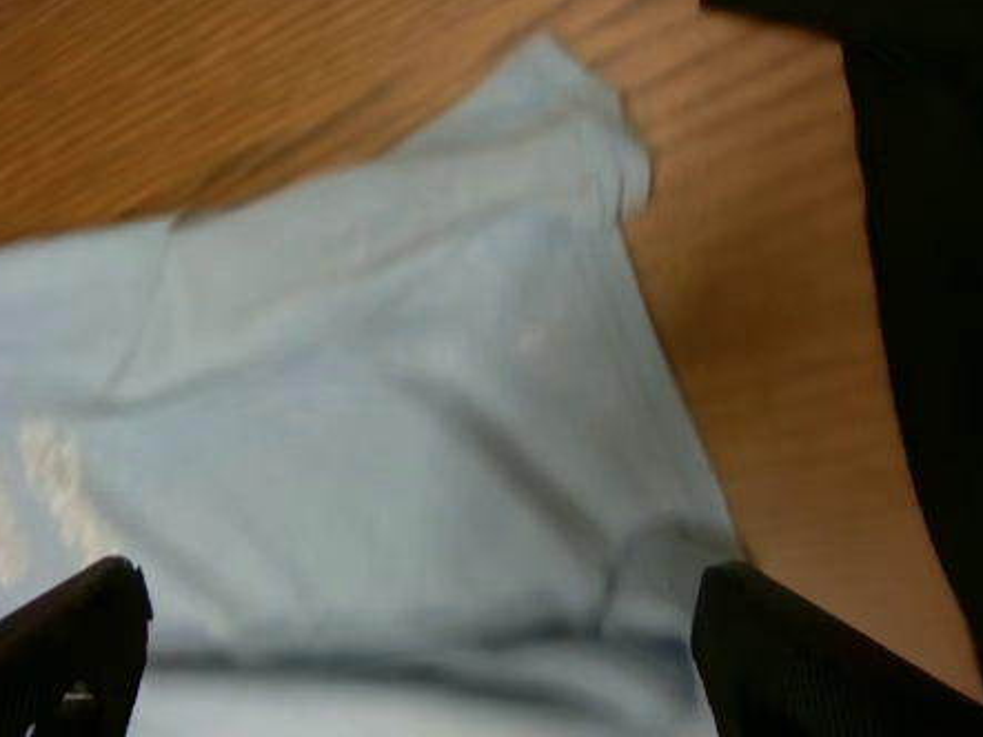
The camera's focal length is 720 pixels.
- Of the two sideways gaps around the black cloth at 981,25, is the gap to the left border the smaller one?
A) yes
B) no
- B) no
- If the image were rotated by two quarter turns, would the fabric at 316,396 sit on the right or left?
A) right
B) left
- A) right
